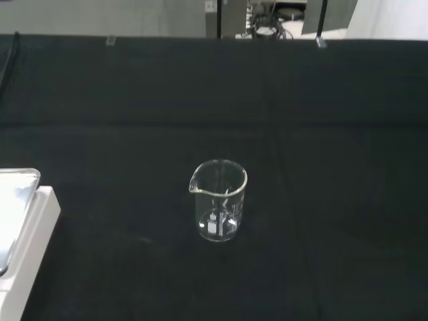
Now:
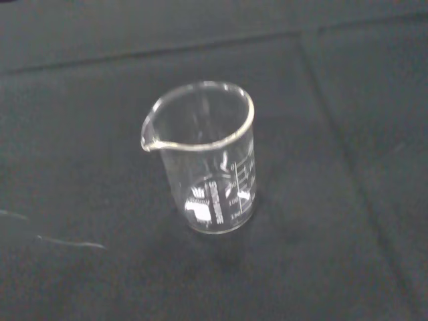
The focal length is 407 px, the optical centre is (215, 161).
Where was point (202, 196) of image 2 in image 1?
[214, 219]
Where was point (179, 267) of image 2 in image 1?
[195, 256]
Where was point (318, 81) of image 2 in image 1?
[281, 159]
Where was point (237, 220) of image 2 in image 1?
[228, 235]
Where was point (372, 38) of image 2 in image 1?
[316, 135]
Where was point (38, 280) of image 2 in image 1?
[115, 256]
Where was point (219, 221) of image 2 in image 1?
[219, 234]
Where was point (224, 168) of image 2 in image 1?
[224, 206]
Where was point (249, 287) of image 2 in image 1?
[232, 270]
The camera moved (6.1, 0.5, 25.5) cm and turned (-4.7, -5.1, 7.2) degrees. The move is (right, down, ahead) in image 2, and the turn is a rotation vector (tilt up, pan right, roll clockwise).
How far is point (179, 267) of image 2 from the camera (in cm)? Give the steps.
In image 1: (195, 256)
Lens distortion: small
With the camera's turn undone = (195, 256) rotated by (4.7, 5.1, -7.2) degrees = (241, 221)
Shift in x = 241 - 179 = 62 px
Pixels from centre = 241 - 215 = 26 px
Depth = (focal length · move right - pixels from centre · move ahead) / shift = (407 · 6.1 - 26 · 25.5) / 62 = (2482.7 - 663) / 62 = 1819.7 / 62 = 29.4 cm
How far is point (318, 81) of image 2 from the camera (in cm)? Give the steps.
In image 1: (281, 159)
Lens distortion: small
With the camera's turn undone = (281, 159) rotated by (4.7, 5.1, -7.2) degrees = (316, 114)
Shift in y = 114 - 81 = 33 px
Pixels from centre = 114 - 161 = -47 px
Depth = (focal length · move down - pixels from centre · move ahead) / shift = (407 · 0.5 - (-47) · 25.5) / 33 = (203.5 - (-1198.5)) / 33 = 1402 / 33 = 42.5 cm
